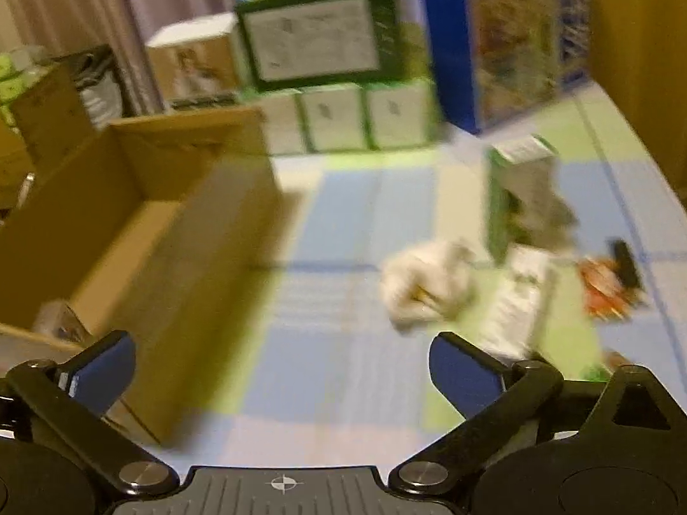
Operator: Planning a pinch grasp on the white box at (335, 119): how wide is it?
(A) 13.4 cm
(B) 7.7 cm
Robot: B
